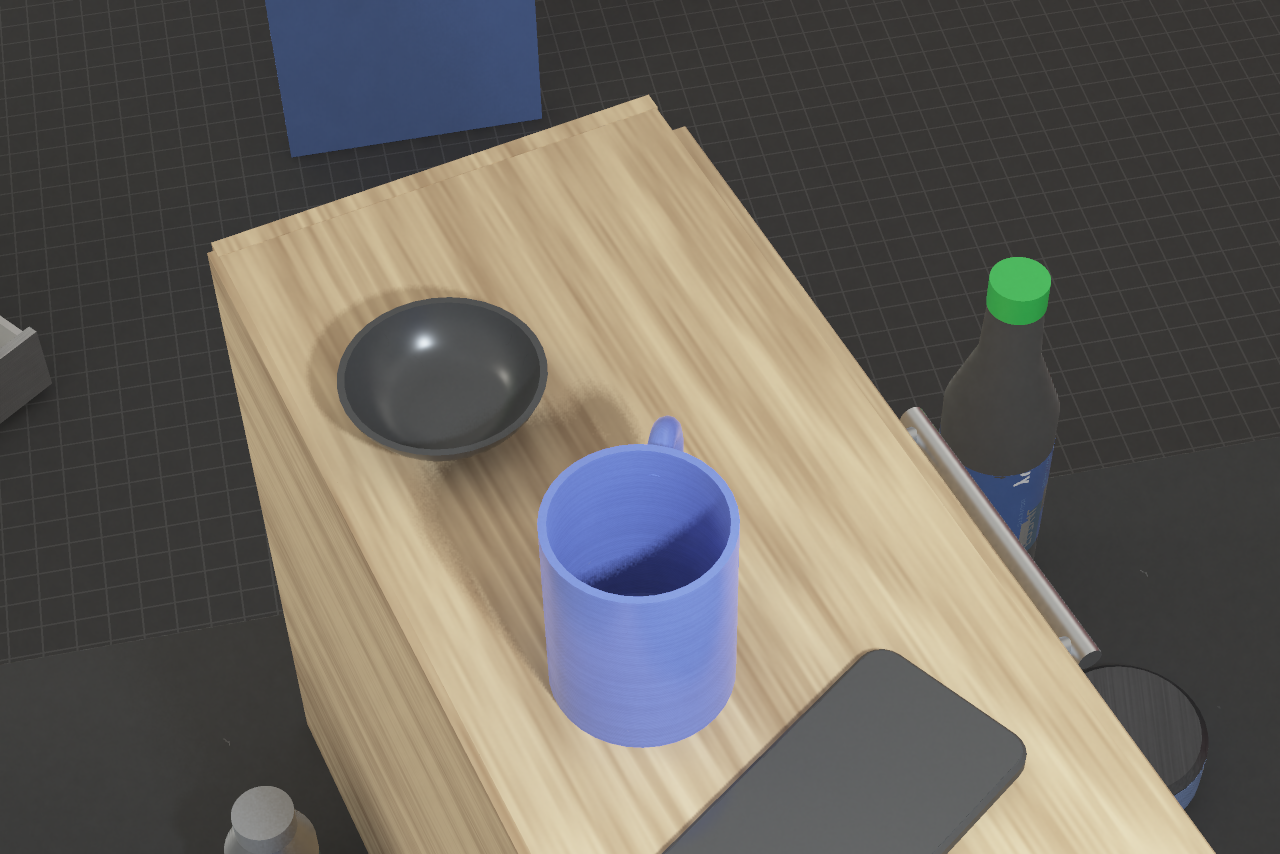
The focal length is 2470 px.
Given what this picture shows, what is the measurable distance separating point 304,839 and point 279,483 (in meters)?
0.199

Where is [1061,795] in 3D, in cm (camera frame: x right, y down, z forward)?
(14.8, 13.0, 86.7)

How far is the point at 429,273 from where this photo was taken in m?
1.036

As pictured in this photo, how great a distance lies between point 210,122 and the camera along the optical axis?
3.008 meters

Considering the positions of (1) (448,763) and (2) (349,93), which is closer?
(1) (448,763)

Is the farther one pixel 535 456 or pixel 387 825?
pixel 387 825

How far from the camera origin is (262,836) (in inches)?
45.81

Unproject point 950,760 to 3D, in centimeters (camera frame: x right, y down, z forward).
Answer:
(10.9, 11.7, 86.7)

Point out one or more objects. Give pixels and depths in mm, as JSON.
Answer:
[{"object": "mug", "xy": [640, 549], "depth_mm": 902}]

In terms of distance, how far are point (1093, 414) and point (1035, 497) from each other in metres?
1.414

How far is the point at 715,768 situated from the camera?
2.875 ft

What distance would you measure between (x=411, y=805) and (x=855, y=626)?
0.245 m

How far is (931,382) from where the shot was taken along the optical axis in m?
2.719

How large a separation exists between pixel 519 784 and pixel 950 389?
47.1 cm

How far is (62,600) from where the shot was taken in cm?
254.4

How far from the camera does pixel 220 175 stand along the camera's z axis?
294.8 centimetres

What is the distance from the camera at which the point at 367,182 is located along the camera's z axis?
2.936m

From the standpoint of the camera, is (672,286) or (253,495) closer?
(672,286)
